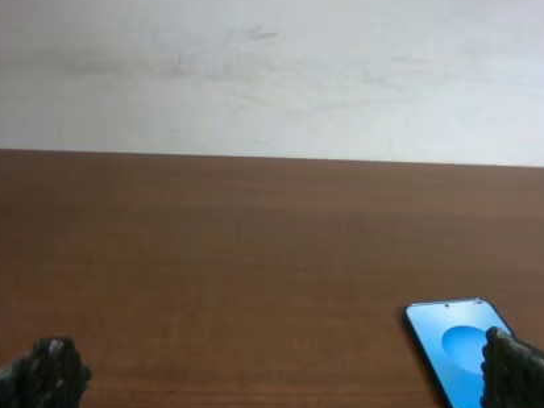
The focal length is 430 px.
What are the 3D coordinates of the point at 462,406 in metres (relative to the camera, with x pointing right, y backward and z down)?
(0.122, -0.266, 0.129)

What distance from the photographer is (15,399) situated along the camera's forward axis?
0.074 meters

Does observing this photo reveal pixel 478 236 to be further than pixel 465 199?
No

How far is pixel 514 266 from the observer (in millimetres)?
403

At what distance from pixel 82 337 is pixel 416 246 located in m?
0.315

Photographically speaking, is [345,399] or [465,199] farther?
[465,199]

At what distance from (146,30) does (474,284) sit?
48.5 centimetres

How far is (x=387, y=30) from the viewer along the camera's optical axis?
0.535m

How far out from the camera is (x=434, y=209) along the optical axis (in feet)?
1.631

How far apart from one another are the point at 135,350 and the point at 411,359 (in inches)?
7.95

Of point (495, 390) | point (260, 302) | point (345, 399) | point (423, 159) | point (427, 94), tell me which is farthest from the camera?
point (423, 159)

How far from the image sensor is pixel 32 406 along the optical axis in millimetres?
79

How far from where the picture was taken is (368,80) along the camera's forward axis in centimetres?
56.5

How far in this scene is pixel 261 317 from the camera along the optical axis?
344 millimetres

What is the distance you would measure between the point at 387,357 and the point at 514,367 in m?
0.241

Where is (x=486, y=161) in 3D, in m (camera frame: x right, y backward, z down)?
(0.311, -0.608, -0.062)

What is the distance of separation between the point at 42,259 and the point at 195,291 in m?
0.157

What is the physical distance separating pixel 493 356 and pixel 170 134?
1.895 ft

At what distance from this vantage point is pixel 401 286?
378mm

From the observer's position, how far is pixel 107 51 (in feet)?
1.869

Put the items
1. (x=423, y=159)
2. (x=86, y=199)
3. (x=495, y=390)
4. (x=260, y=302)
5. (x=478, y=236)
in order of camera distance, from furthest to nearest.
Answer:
(x=423, y=159), (x=86, y=199), (x=478, y=236), (x=260, y=302), (x=495, y=390)

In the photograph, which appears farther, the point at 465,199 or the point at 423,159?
the point at 423,159

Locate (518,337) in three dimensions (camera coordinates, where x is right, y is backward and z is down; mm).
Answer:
(193, -325, 105)
